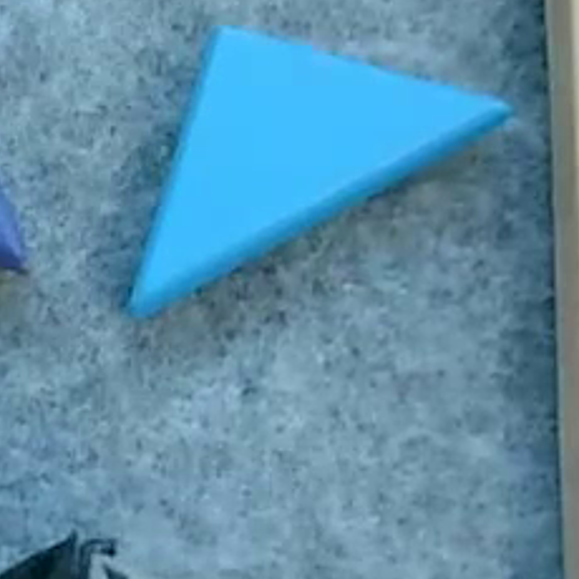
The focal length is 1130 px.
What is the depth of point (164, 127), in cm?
13.6
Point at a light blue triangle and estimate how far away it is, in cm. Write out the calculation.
Position in the image: (295, 144)
Edges: (224, 27), (323, 216)
Apparent span = sqrt((323 - 224)^2 + (216 - 27)^2) = 213 px
Actual span ≈ 2.4 cm
Depth = focal length * actual span / apparent span = 1130 * 2.4 / 213 = 12.7 cm
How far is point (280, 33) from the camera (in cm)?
13.6
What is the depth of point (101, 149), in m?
0.14
